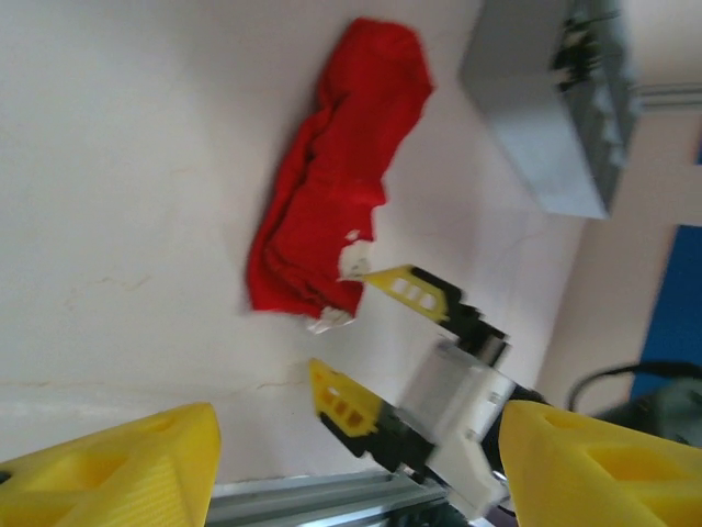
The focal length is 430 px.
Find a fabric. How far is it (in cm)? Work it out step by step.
Position in the image: (374, 88)
Opposite edges: (292, 313), (391, 23)
Size in pixels = sqrt((391 - 292)^2 + (313 - 23)^2) = 306 px
Actual size ≈ 19.6 cm
Distance from the camera = focal length * actual size / size in pixels = 430 * 19.6 / 306 = 27.5 cm
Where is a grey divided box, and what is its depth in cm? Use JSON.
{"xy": [564, 139], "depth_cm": 40.4}
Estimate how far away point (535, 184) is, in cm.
52.5
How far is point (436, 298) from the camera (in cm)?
26.1
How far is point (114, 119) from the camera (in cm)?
18.6
